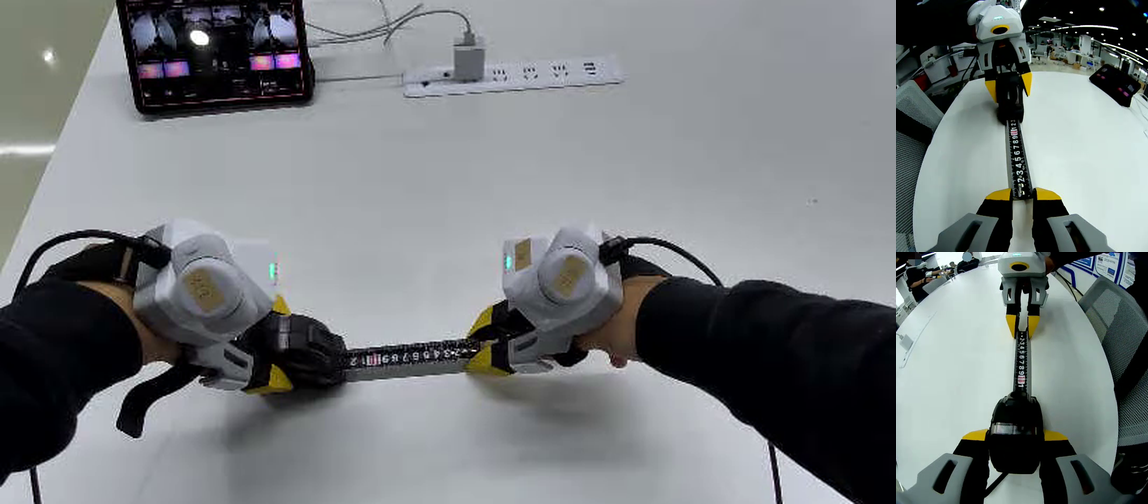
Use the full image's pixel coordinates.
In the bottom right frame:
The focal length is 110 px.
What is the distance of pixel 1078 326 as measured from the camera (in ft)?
0.797

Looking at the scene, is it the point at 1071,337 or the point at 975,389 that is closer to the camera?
the point at 975,389

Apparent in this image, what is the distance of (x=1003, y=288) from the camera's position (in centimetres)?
16.0

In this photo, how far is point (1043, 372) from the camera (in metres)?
0.196

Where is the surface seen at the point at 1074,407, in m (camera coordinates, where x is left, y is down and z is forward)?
(-0.092, 0.050, 0.172)

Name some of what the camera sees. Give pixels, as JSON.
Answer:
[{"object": "mesh chair", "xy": [1137, 357]}]

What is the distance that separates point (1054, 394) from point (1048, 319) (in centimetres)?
19.1

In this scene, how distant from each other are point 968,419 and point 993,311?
0.285 m

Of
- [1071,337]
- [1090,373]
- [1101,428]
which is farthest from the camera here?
[1071,337]

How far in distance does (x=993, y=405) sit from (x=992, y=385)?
0.035 meters

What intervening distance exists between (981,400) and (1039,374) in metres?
0.111

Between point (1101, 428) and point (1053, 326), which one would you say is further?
point (1053, 326)

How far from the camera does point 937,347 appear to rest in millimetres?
228

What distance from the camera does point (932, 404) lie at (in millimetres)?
168

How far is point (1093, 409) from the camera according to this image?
0.553 ft

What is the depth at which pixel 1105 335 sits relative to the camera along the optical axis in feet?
0.762

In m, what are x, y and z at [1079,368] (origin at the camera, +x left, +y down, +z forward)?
(-0.112, -0.018, 0.198)

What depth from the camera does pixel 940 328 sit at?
0.865 ft
